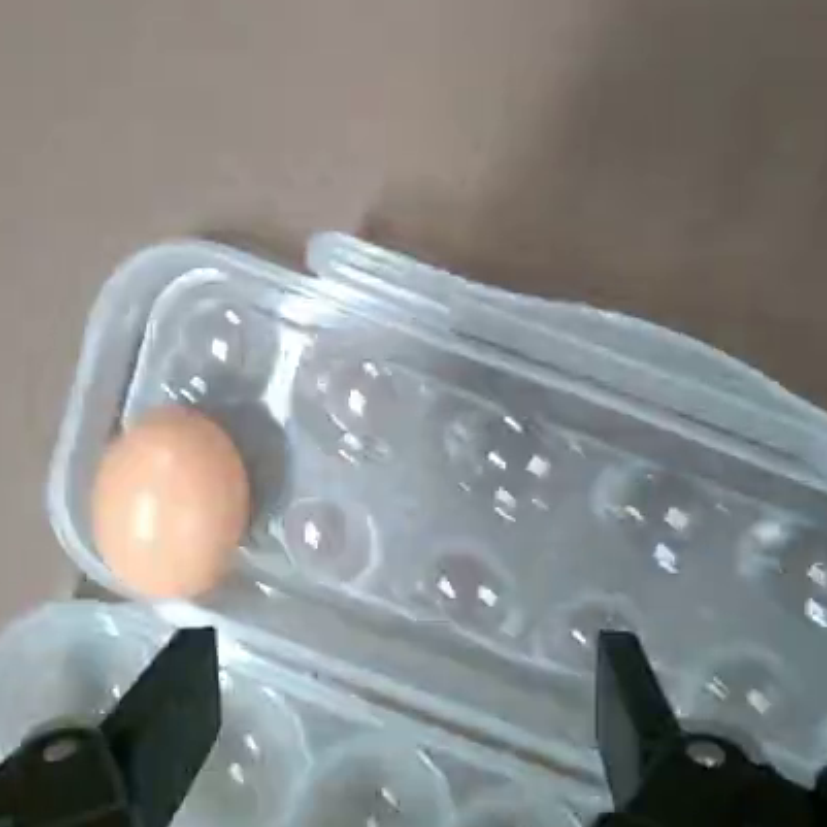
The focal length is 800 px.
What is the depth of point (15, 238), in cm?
24.8
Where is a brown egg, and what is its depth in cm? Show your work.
Location: (172, 506)
Edge pixels: (171, 407), (171, 597)
Size in the image = 597 − 407 = 190 px
True size ≈ 5.3 cm
Depth = focal length × true size ÷ size in the image = 800 × 5.3 ÷ 190 = 22.3 cm
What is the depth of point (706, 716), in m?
0.254
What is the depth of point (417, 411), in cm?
24.5
